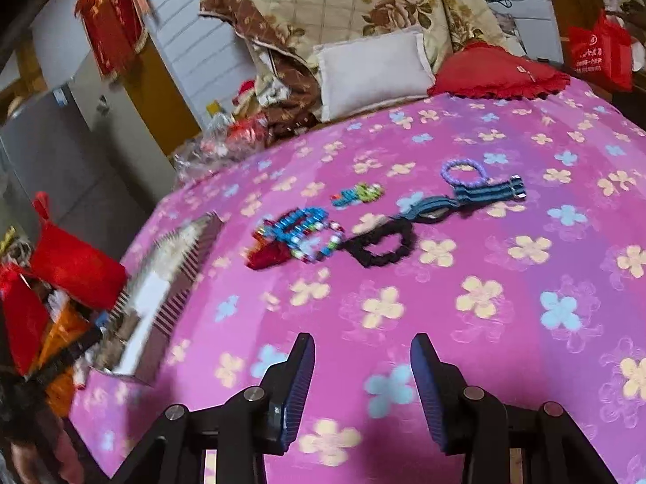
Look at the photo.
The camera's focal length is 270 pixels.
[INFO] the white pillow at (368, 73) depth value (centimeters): 76.3
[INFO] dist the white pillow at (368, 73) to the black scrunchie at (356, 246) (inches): 31.6
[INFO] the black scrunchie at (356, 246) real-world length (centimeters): 6.7
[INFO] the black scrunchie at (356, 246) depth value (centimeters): 29.5
